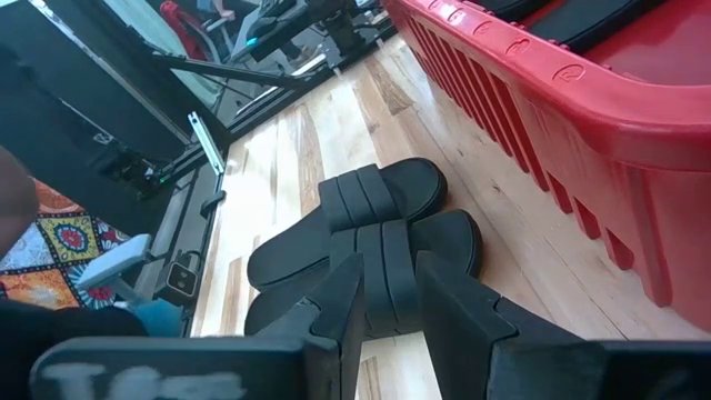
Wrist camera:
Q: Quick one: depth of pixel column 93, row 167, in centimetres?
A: It's roughly 77.9 centimetres from the lens.
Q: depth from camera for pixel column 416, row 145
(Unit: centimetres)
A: The camera is 48.3 centimetres from pixel column 416, row 145.
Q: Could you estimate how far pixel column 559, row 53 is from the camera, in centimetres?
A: Around 13.2 centimetres.
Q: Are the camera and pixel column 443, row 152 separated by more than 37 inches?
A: nope
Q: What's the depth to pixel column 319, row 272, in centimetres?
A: Around 38.5 centimetres.
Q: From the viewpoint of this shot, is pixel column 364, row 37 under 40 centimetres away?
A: nope
